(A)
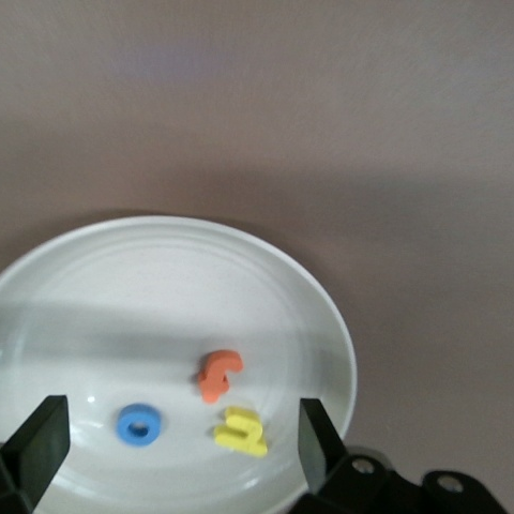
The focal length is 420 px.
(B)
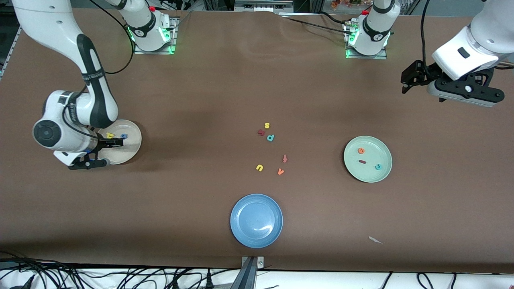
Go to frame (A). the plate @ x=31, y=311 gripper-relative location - Left 7.8 cm, up 3.0 cm, forward 4.1 cm
